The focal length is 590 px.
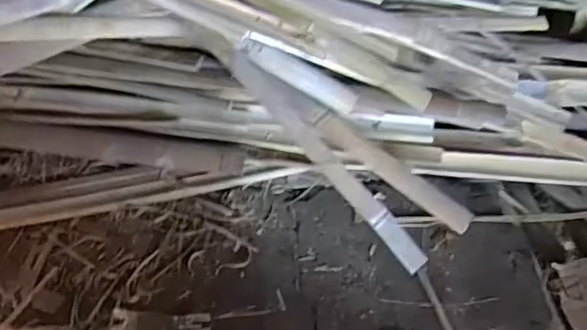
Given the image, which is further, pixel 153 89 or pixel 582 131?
pixel 582 131

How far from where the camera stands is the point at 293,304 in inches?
34.12

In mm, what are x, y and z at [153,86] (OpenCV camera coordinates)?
(-210, -118, 864)

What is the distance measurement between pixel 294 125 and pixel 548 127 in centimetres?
48.6

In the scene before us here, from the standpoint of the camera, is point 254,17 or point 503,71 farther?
point 503,71

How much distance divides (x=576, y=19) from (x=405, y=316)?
0.749m

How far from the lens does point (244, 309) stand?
85.0 cm

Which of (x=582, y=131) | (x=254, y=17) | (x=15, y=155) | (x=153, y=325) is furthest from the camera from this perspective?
(x=582, y=131)

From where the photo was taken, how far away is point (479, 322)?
87.6 centimetres

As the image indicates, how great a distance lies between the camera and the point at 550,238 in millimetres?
993

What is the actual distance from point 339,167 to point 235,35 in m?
0.204

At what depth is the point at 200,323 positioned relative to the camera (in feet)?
2.716

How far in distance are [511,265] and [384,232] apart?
0.367 metres

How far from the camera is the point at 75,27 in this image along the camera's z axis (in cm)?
76.0

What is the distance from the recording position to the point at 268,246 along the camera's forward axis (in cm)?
92.2

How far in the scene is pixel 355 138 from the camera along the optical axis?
796 mm

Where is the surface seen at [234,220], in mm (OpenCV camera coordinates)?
(-95, 90, 938)

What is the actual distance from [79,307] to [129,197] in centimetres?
18.9

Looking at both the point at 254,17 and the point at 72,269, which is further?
the point at 72,269

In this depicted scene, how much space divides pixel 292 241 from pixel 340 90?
0.266 meters

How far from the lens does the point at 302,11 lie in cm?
79.7

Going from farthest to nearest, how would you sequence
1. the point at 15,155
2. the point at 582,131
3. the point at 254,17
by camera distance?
the point at 582,131 → the point at 15,155 → the point at 254,17

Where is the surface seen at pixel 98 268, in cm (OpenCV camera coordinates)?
(-29.3, 15.6, 85.9)
